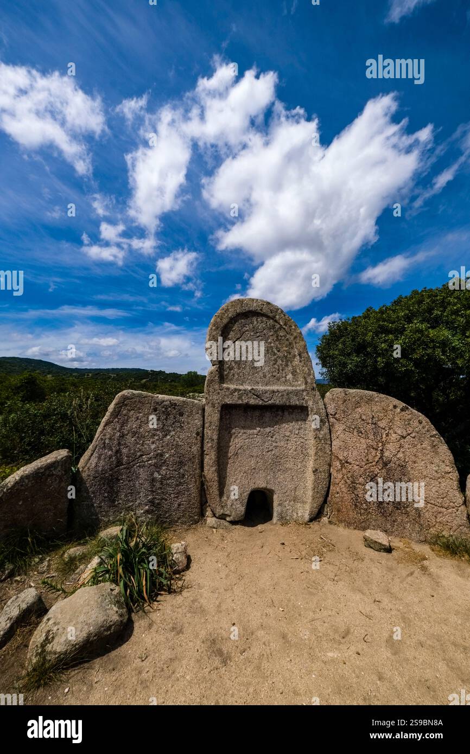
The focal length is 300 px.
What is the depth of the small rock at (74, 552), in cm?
425.0
